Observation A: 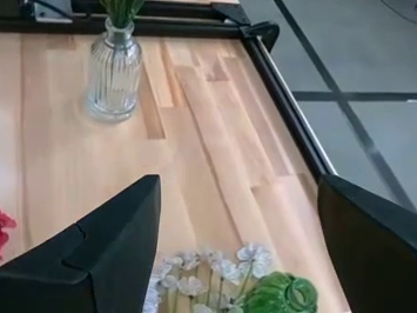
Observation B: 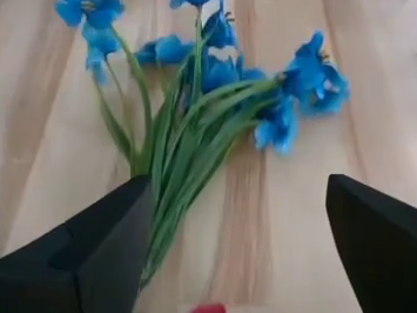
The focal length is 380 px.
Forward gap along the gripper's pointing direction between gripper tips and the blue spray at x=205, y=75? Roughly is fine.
5 inches
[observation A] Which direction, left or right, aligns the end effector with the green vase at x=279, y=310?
Right
